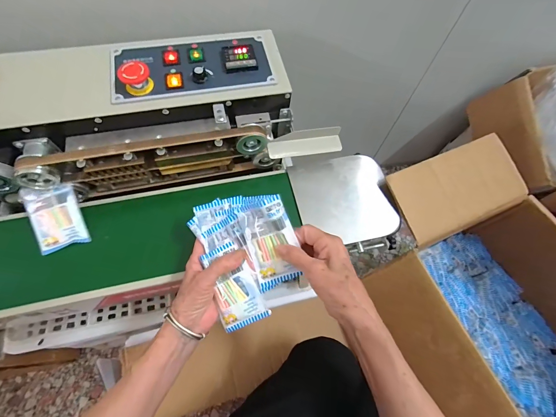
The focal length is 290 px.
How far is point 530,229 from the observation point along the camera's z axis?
0.535 m

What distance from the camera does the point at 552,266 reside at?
53.8 centimetres

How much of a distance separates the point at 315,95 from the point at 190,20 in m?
0.345

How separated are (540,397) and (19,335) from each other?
0.959 m

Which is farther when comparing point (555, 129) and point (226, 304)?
point (555, 129)

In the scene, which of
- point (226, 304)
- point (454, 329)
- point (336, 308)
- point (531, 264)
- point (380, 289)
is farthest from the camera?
point (531, 264)

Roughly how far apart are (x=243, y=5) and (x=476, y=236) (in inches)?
29.96

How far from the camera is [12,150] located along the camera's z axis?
40.2 cm

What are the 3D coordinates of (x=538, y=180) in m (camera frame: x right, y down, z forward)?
(0.574, -0.063, 0.637)

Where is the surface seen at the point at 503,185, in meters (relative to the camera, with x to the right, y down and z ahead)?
(0.382, -0.039, 0.488)

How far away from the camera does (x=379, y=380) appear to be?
292mm

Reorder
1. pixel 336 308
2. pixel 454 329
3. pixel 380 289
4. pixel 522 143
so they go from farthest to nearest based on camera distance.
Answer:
pixel 522 143 > pixel 380 289 > pixel 454 329 > pixel 336 308

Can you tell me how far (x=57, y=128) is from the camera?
41.4cm

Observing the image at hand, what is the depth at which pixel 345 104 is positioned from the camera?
0.762m

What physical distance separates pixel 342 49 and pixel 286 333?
676mm

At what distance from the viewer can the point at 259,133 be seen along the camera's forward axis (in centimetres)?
43.8

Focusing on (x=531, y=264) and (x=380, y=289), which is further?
(x=531, y=264)

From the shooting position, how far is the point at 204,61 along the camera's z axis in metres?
0.435

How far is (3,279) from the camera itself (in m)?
0.473

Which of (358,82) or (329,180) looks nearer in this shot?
(329,180)

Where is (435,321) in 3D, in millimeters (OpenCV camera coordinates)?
(235, 169, 432)

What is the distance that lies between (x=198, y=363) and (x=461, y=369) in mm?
425

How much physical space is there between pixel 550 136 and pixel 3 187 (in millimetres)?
990
